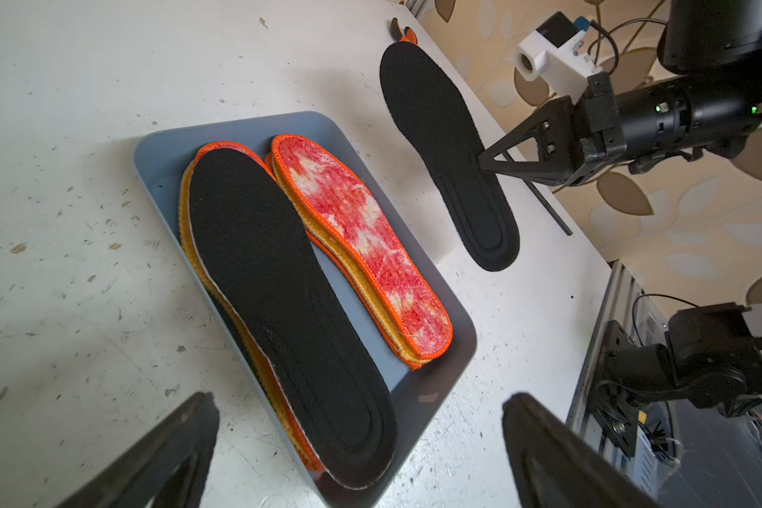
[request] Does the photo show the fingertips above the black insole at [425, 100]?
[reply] no
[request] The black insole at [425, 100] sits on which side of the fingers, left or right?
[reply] right
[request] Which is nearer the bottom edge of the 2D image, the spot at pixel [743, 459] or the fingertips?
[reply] the spot at pixel [743, 459]
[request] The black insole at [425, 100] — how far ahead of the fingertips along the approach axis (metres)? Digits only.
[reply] 0.261
